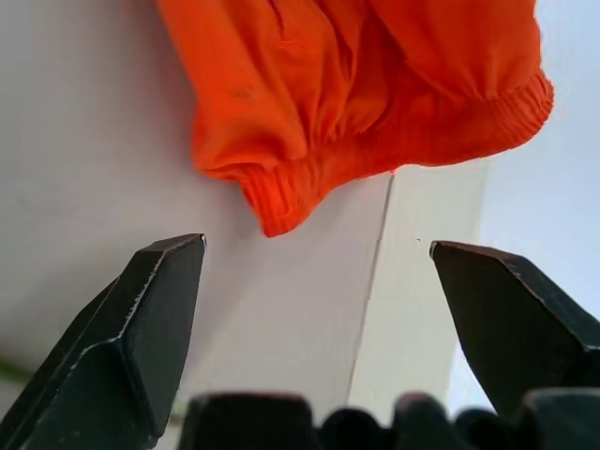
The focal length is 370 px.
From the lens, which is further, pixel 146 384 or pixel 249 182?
pixel 249 182

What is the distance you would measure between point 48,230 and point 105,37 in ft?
0.197

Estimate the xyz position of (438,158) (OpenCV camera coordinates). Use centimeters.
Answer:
(7.6, -3.5, 19.6)

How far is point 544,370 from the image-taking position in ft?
0.206

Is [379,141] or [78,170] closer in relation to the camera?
[78,170]

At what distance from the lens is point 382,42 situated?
0.168 meters

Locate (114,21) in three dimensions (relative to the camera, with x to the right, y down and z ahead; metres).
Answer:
(-0.055, -0.063, 0.113)

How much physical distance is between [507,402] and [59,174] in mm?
121

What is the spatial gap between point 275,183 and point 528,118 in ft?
0.370

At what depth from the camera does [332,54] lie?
5.69 inches

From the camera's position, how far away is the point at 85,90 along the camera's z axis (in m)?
0.107

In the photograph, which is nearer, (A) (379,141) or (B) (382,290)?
(A) (379,141)

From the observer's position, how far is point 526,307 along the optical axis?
2.60 inches

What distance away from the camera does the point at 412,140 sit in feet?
0.637

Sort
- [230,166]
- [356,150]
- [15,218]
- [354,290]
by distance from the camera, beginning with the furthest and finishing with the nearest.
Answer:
[354,290]
[356,150]
[230,166]
[15,218]

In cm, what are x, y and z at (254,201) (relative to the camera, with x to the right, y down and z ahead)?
(-1.5, -0.9, 13.9)

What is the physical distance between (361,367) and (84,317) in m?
0.256

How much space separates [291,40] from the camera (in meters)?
0.129

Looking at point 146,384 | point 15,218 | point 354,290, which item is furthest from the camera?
point 354,290

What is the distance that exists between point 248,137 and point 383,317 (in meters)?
0.225

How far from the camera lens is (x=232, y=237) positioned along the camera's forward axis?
6.46 inches

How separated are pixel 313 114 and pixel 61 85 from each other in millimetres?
85

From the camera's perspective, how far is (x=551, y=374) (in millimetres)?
61
